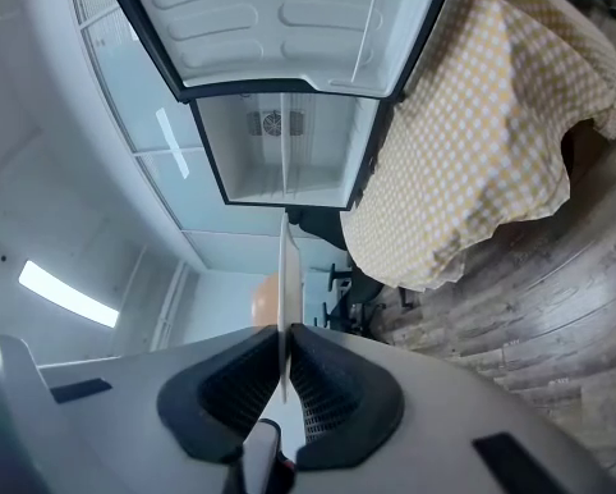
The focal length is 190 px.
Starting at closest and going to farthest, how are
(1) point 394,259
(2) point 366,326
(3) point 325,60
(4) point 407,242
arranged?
(3) point 325,60 < (4) point 407,242 < (1) point 394,259 < (2) point 366,326

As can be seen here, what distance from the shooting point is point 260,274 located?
10.096 ft

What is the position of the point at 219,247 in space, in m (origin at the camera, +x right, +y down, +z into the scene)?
(-1.178, 0.020, 2.413)

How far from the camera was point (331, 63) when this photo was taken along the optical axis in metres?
0.241

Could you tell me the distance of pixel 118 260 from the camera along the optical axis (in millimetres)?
2124

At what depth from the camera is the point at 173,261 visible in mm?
2833

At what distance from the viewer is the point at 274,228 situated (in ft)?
6.661

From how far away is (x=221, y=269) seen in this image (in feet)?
9.874

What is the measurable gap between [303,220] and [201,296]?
2.292m

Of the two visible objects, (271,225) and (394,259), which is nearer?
(394,259)

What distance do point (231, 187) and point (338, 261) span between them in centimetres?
215.3

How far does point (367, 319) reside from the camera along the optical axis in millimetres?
1997

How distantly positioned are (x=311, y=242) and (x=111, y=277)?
115.81 inches

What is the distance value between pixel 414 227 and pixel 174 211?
2256mm

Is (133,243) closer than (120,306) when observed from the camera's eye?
No

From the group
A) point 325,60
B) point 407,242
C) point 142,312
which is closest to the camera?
point 325,60

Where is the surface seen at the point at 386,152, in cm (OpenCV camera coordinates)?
(20.0, -22.9, 43.8)

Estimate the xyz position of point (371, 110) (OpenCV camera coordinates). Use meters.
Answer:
(0.152, -0.306, 0.377)

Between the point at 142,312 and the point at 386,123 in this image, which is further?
the point at 142,312

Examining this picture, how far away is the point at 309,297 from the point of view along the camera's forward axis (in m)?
2.591

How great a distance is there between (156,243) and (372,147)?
3094 millimetres

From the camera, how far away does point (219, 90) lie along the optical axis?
10.89 inches

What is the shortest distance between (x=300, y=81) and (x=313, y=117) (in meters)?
0.329
